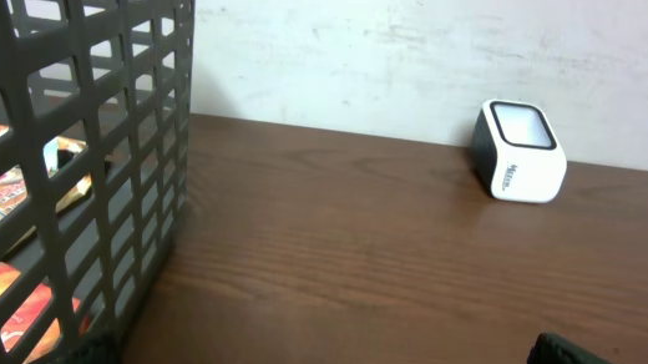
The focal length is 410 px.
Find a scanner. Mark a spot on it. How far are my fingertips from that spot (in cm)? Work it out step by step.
Where the fingertips would meet: pixel (327, 356), depth ~ 9.5 cm
Scanner: pixel (521, 151), depth ~ 46.2 cm
Forward = object depth - fingertip depth = 46.2 - 9.5 = 36.7 cm
Right of the fingertips ~ 21.9 cm
Down from the fingertips ~ -10.5 cm
Straight-line distance = sqrt(forward**2 + right**2 + down**2) = sqrt(36.7**2 + 21.9**2 + (-10.5)**2) = 44.0 cm
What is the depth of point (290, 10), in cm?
51.3
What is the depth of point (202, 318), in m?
0.292
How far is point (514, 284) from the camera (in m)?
0.365
